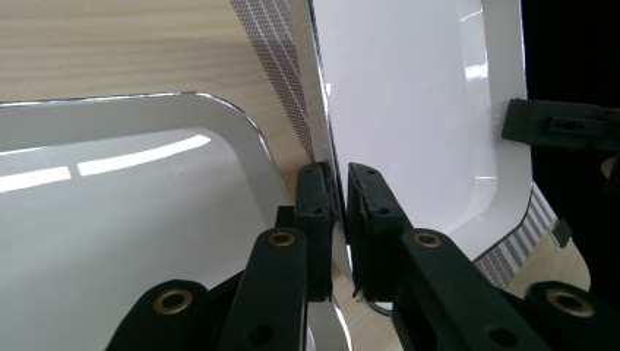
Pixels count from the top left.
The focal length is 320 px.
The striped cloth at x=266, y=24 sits 9 inches from the camera.
